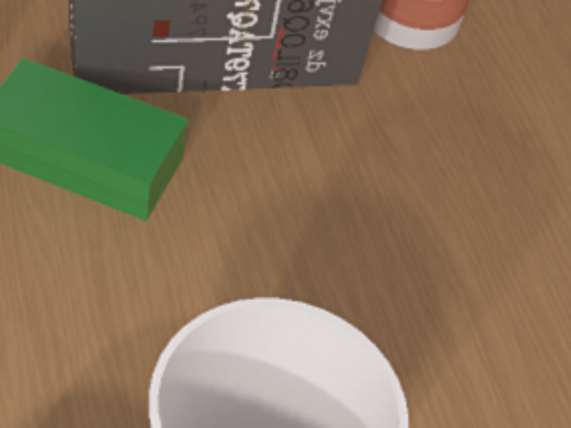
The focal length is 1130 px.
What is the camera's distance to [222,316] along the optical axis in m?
0.41

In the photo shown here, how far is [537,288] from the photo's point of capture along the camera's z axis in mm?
574

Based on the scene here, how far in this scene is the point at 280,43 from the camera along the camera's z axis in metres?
0.60

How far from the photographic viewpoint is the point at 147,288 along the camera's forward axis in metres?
0.54
